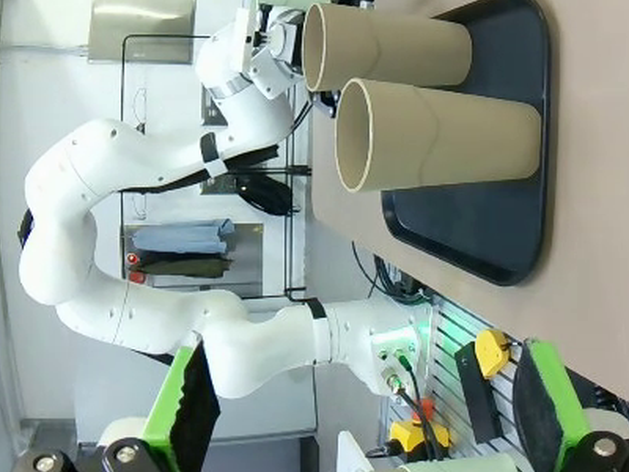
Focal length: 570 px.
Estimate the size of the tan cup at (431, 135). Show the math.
Real size: about 16.7 cm
Edges: (337, 135), (540, 135)
Size in the image = 540 - 337 = 203 px
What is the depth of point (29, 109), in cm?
366.2
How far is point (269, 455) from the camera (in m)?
4.500
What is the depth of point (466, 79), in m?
0.567
